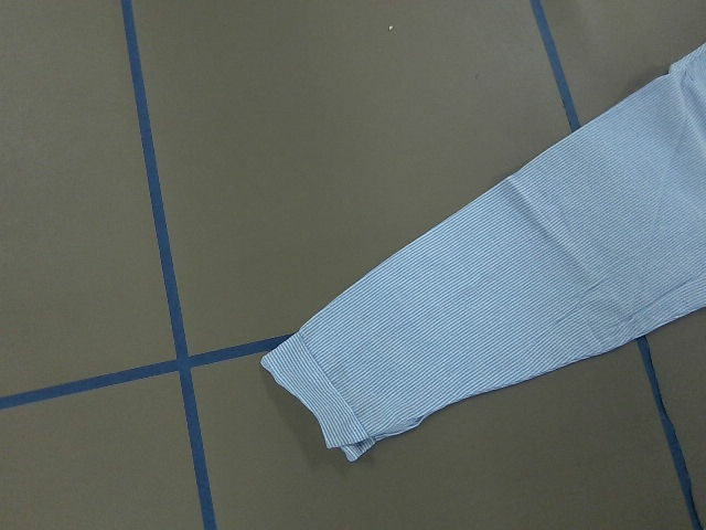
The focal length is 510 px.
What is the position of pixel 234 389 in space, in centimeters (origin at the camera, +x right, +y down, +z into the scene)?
(-10.2, 10.4, 44.0)

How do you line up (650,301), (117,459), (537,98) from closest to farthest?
(117,459) < (650,301) < (537,98)

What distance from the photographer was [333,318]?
45.1cm

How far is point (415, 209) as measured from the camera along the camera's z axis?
473mm

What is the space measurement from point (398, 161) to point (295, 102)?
114 mm

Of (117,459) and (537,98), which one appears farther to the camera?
(537,98)

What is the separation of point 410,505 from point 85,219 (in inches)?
14.91

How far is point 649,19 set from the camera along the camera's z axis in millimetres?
515

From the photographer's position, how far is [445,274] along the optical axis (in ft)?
1.513

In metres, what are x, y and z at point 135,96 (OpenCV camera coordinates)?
(-0.207, -0.162, 0.485)

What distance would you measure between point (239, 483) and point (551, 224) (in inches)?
13.99

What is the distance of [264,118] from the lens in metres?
0.484

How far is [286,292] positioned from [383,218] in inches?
4.37

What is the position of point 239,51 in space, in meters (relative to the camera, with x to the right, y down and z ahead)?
(-0.110, -0.209, 0.496)

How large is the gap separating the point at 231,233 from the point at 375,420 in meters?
0.207

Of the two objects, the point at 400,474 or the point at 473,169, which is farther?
the point at 473,169

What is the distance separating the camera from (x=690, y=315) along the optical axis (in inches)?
18.21

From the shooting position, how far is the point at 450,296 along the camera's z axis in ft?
1.502

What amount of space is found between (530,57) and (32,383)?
54.5 centimetres

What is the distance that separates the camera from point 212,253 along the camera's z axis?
0.460 meters

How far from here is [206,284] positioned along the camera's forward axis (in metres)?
0.455

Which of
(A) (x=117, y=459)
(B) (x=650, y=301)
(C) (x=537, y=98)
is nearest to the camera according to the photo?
(A) (x=117, y=459)

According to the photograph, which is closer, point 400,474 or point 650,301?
point 400,474
